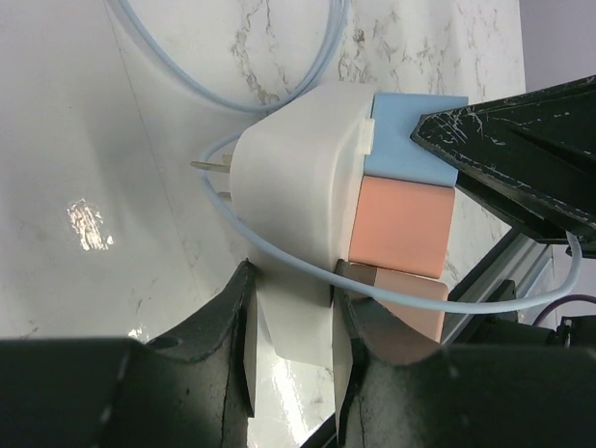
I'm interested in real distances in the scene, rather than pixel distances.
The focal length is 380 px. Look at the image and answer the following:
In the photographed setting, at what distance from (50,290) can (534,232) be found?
21.2 centimetres

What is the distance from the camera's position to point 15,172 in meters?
0.127

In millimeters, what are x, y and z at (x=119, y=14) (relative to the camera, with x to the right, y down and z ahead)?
(-70, -82, 148)

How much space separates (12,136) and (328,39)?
0.575 ft

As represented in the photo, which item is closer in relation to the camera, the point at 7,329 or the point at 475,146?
the point at 7,329

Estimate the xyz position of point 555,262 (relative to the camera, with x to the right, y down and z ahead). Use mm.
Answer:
(422, 62, 608)

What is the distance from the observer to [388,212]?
0.171 m

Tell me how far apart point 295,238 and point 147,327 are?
0.273ft

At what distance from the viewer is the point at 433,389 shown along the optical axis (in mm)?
38

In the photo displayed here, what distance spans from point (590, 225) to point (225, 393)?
0.145 meters

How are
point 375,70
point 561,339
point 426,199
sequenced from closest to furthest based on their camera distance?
point 426,199
point 375,70
point 561,339

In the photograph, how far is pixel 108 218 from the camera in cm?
14.7

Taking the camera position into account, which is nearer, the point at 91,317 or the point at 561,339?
the point at 91,317

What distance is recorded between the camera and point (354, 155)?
0.473 ft

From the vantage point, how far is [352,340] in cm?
7.7

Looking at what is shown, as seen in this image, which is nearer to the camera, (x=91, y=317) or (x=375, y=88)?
(x=91, y=317)

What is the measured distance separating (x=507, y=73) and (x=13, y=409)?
53.3cm

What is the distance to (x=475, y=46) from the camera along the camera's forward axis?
1.248ft

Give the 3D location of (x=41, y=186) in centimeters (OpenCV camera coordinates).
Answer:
(-9.0, -1.3, 13.2)

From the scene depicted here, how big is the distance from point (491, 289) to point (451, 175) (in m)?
0.314

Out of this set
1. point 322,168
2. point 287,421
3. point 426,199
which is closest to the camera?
point 322,168

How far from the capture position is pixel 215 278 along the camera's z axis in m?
0.181

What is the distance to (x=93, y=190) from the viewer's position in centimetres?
14.3
